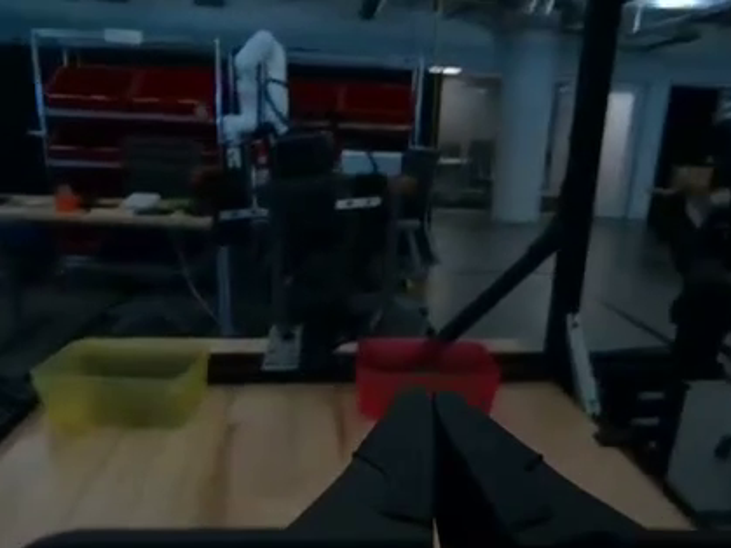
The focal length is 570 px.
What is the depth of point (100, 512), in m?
0.525
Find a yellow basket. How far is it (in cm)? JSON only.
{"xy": [126, 383], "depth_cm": 65.9}
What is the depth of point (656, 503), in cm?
57.6
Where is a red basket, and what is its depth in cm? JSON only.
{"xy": [428, 358], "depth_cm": 80.8}
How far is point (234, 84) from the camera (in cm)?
245.1
